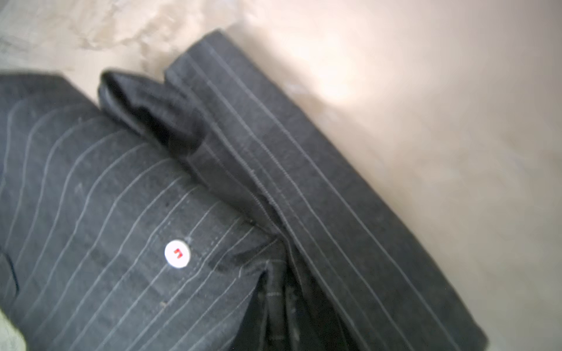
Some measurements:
Q: What's the depth to the white button seen at <176, 251> in cm?
A: I'd estimate 9cm.
